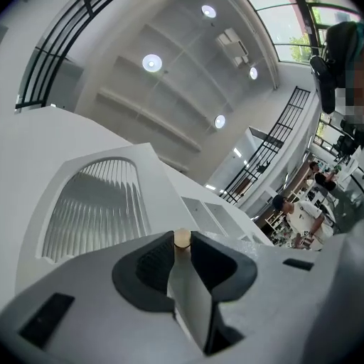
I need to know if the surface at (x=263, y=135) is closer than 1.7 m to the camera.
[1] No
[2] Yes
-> [1] No
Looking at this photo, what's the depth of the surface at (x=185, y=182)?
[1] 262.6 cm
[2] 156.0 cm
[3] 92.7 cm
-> [2] 156.0 cm
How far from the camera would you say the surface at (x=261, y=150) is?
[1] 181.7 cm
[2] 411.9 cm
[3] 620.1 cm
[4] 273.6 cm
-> [2] 411.9 cm
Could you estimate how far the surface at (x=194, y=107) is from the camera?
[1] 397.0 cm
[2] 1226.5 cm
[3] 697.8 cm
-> [1] 397.0 cm
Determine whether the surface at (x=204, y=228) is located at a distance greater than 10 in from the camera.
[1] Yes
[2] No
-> [1] Yes
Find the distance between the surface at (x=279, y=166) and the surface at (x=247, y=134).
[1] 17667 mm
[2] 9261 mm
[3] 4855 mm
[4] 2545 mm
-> [4] 2545 mm
